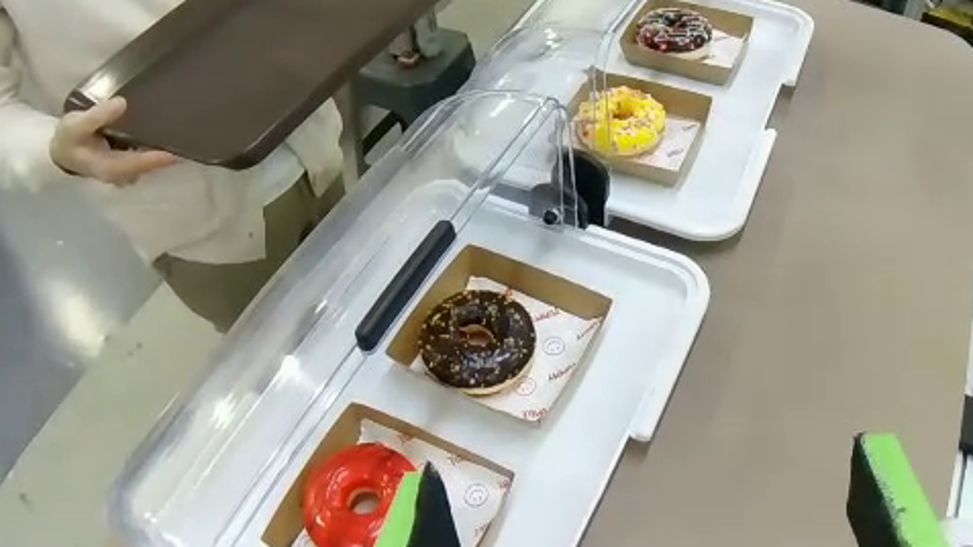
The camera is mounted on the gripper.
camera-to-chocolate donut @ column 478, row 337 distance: 22.8 inches
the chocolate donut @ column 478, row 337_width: 3.6 inches
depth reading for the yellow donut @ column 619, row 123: 29.6 inches
